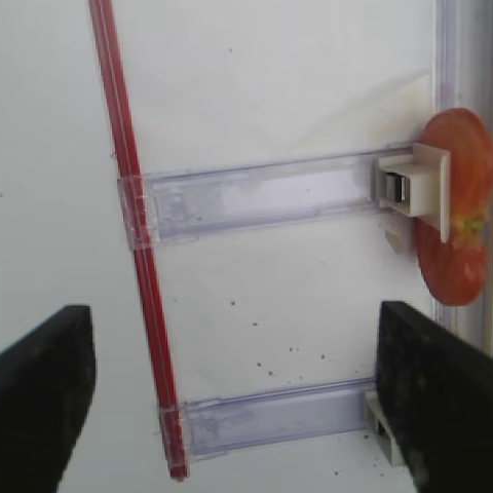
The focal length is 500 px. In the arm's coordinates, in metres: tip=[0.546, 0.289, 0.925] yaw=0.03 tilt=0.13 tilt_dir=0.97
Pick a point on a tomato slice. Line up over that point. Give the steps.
Tomato slice: at (454, 266)
Where the gripper would land: (210, 199)
Offset right in the image ~ 0.110 m
Offset up in the image ~ -0.023 m
Image right, in the arm's axes = (cos(yaw), sin(yaw)) = (cos(0.03), sin(0.03)) = (1.000, 0.030)
Image up, in the arm's axes = (-sin(yaw), cos(yaw)) = (-0.030, 1.000)
Move = offset right * image right + offset up * image up = 0.110 * (1.000, 0.030) + (-0.023) * (-0.030, 1.000) = (0.111, -0.020) m
Goal = tip + move = (0.546, 0.289) + (0.111, -0.020) = (0.657, 0.269) m
Length of the move = sqrt(0.111**2 + (-0.020)**2) = 0.113 m
Lined up before the move (within 0.02 m)? 0.113 >= 0.02, so no
